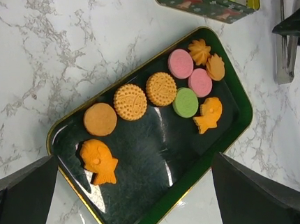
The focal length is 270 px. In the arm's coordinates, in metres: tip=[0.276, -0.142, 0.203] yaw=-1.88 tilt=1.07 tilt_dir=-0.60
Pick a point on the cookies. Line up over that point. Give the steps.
Cookies: at (159, 91)
Spot straight below the gripper: (57, 160)
Offset right in the image ~ 0.134 m
Offset up in the image ~ 0.094 m
Image right, in the arm's axes = (cos(yaw), sin(yaw)) = (cos(-1.88), sin(-1.88)) = (-0.304, -0.953)
Image up, in the arm's axes = (-sin(yaw), cos(yaw)) = (0.953, -0.304)
Move = offset right * image right + offset up * image up = 0.134 * (-0.304, -0.953) + 0.094 * (0.953, -0.304) = (0.049, -0.156) m
New position = tip + move = (0.276, -0.142) + (0.049, -0.156) = (0.325, -0.298) m
Length of the move = sqrt(0.049**2 + (-0.156)**2) = 0.164 m
Lined up to begin with (within 0.02 m)? 0.164 >= 0.02, so no
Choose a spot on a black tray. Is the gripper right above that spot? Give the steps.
Black tray: at (153, 168)
Spot straight below the gripper: (57, 160)
Offset right in the image ~ 0.131 m
Offset up in the image ~ -0.012 m
Image right, in the arm's axes = (cos(yaw), sin(yaw)) = (cos(-1.88), sin(-1.88)) = (-0.304, -0.953)
Image up, in the arm's axes = (-sin(yaw), cos(yaw)) = (0.953, -0.304)
Move = offset right * image right + offset up * image up = 0.131 * (-0.304, -0.953) + (-0.012) * (0.953, -0.304) = (-0.051, -0.121) m
New position = tip + move = (0.276, -0.142) + (-0.051, -0.121) = (0.225, -0.263) m
Length of the move = sqrt((-0.051)**2 + (-0.121)**2) = 0.131 m
Lined up (within 0.02 m)? 0.131 >= 0.02, so no
